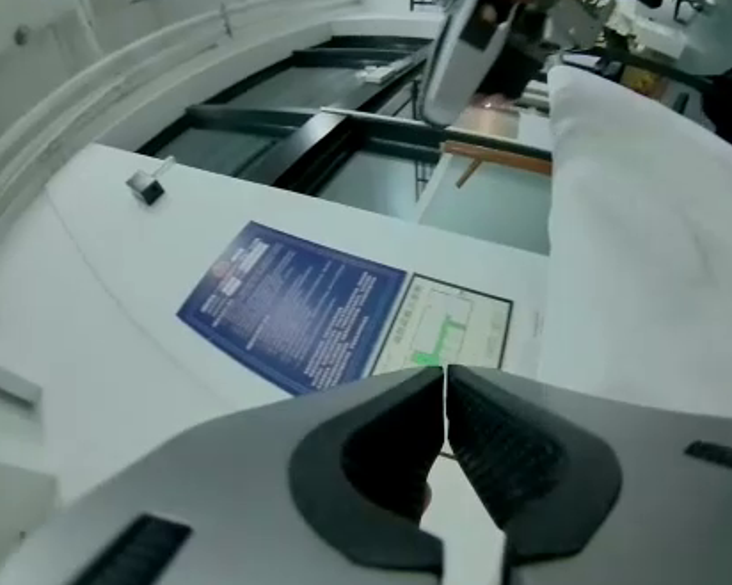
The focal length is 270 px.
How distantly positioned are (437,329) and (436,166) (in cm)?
119.0

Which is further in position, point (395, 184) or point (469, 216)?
point (395, 184)

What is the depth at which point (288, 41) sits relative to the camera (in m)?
2.735

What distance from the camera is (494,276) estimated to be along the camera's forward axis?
1.674 feet

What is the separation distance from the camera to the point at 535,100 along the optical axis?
4.489 ft

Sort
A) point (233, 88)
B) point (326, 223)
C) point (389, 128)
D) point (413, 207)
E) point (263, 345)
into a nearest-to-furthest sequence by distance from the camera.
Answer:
point (263, 345) < point (326, 223) < point (413, 207) < point (389, 128) < point (233, 88)

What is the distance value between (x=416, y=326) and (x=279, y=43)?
408.5 cm

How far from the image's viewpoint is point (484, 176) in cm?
118.8

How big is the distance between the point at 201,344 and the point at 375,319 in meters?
0.376

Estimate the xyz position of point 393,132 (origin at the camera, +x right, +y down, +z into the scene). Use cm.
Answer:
(12.6, -94.7, 143.0)

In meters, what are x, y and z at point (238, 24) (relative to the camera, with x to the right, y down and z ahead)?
(-1.814, -3.037, 2.286)

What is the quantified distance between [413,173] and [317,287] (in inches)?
41.60

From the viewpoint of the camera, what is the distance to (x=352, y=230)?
64.0 centimetres

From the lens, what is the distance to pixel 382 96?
1.683 meters

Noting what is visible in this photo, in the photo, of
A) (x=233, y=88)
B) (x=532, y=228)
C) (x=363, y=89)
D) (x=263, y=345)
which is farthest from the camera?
(x=233, y=88)

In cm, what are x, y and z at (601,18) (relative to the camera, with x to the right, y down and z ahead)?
(15.2, -18.8, 7.7)

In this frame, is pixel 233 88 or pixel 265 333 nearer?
pixel 265 333

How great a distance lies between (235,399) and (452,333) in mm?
415

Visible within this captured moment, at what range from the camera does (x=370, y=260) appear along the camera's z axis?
58.4 centimetres

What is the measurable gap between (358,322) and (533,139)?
1.570 m

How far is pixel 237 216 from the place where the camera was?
29.48 inches

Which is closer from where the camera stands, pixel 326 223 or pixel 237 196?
pixel 326 223

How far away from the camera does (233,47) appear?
239.9 centimetres
